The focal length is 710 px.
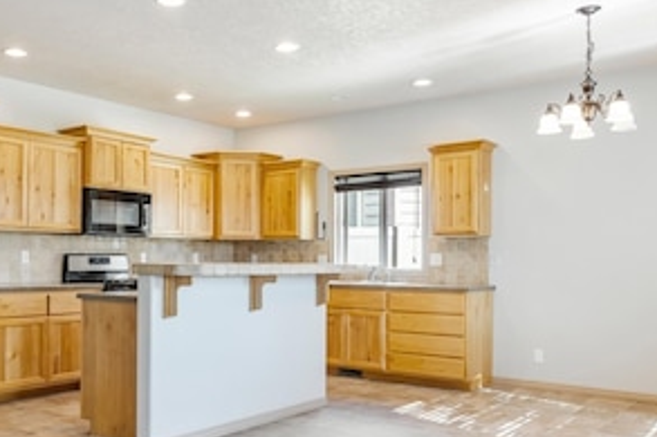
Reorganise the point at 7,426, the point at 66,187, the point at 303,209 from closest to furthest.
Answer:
1. the point at 7,426
2. the point at 66,187
3. the point at 303,209

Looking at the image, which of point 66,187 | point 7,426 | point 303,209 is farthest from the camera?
point 303,209

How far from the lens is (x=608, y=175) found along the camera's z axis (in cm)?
629

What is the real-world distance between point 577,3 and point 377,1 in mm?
1218

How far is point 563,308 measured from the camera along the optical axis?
639cm

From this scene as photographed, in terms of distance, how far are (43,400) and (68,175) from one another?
197 cm

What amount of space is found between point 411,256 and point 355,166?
1.16 meters

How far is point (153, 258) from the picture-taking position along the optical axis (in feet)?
23.9

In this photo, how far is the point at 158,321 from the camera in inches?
158

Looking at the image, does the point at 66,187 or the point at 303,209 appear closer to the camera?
the point at 66,187

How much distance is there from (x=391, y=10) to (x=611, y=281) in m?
3.12

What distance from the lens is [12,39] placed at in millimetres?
4941

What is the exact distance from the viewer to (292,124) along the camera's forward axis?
325 inches

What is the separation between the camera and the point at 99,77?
6.04 meters

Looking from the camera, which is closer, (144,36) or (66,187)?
(144,36)

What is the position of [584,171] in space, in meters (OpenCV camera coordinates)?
(2.15, -0.39, 6.41)

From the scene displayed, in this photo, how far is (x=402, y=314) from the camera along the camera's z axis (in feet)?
21.8

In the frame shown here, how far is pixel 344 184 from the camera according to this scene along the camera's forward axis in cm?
782

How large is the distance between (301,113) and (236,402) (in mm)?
3992

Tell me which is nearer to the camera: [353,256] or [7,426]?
[7,426]

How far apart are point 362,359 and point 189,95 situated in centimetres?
306

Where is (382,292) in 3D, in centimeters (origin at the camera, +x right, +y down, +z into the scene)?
(48, 71, 678)

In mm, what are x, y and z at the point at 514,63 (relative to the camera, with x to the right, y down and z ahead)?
(1452, -1225, 5949)
